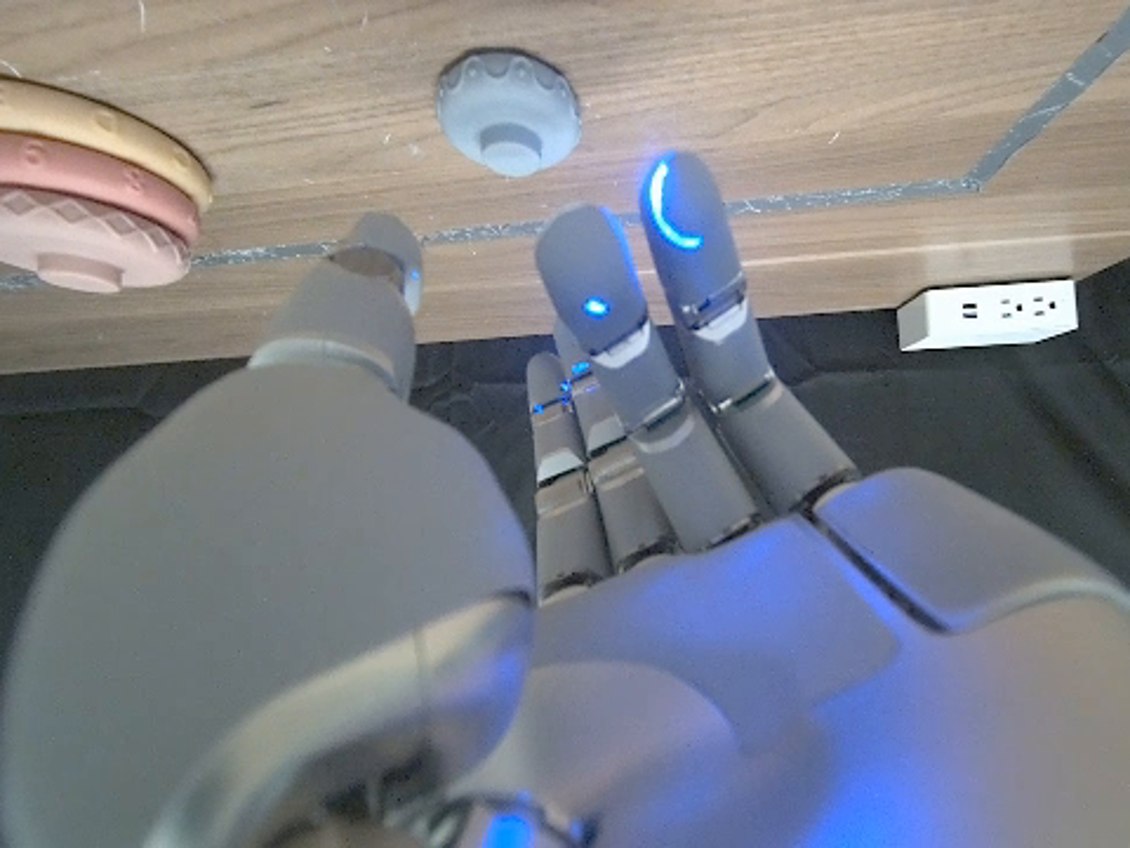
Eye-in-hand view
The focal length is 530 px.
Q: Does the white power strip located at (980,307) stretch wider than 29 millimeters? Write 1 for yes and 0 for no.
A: 1
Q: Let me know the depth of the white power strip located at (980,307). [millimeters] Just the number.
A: 510
